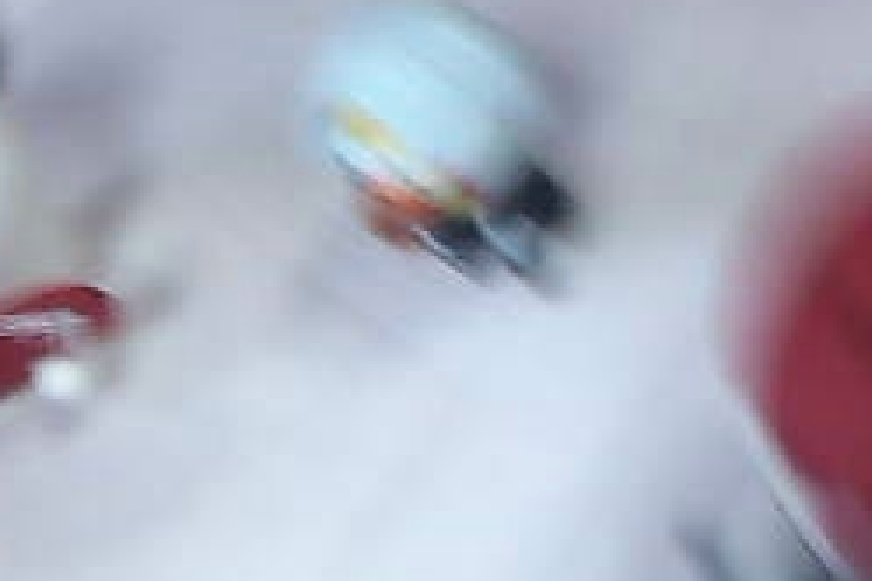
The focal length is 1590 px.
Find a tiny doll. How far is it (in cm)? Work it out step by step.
Position in the image: (446, 138)
Edge pixels: (386, 8), (507, 268)
Size in pixels = sqrt((507 - 386)^2 + (268 - 8)^2) = 287 px
Real size: about 5.4 cm
Distance = focal length * real size / size in pixels = 1590 * 5.4 / 287 = 29.9 cm
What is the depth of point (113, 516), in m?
0.32
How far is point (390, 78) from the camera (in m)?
0.28
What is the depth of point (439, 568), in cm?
28.1
